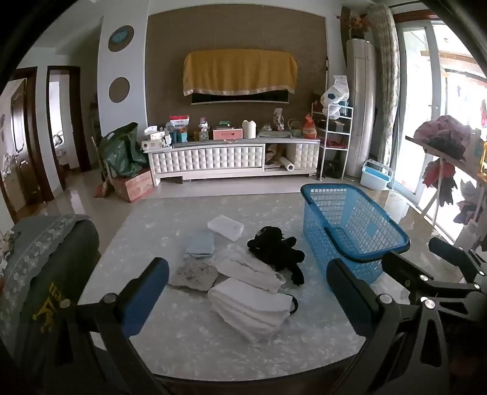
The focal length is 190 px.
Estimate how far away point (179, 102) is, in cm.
170.6
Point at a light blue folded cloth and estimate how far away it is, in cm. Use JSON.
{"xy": [201, 243], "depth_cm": 46.6}
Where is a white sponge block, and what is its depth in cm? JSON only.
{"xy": [226, 226], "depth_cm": 50.8}
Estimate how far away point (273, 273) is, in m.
0.354
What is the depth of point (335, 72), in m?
1.598
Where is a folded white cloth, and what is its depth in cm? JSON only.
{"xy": [247, 267], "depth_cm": 37.4}
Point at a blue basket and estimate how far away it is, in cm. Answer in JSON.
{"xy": [350, 222], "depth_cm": 46.7}
